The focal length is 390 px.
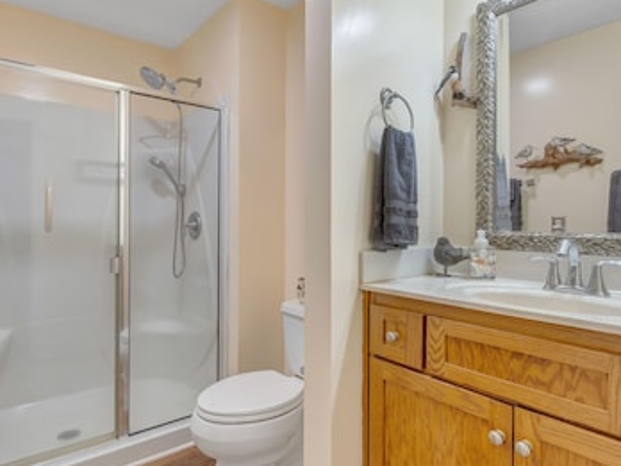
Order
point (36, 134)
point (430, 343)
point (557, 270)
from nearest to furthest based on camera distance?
point (430, 343)
point (557, 270)
point (36, 134)

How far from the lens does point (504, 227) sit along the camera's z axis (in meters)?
1.48

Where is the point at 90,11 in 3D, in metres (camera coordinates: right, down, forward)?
(-1.31, -1.31, 2.16)

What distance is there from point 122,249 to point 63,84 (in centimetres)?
92

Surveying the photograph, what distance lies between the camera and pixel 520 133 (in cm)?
146

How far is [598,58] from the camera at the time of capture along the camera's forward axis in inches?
51.3

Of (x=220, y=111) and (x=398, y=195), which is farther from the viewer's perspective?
(x=220, y=111)

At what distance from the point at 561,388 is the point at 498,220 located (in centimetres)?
72

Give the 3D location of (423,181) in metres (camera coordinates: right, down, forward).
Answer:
(0.41, -0.20, 1.54)

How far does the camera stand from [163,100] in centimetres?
206

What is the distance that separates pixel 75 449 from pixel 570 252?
210 cm

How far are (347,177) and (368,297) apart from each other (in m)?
0.38

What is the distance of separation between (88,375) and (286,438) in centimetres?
119

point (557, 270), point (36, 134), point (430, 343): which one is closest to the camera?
point (430, 343)

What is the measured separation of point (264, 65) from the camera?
2.21 meters

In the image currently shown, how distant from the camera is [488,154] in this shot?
150 centimetres

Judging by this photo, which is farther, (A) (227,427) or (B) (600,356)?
(A) (227,427)

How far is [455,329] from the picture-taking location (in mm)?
1040

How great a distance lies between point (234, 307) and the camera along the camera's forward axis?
7.06 feet

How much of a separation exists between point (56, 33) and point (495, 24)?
2.36 m

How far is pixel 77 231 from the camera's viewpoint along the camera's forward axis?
198 cm

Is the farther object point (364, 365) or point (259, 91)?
point (259, 91)

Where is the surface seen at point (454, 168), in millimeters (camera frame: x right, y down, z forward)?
(546, -255, 1604)
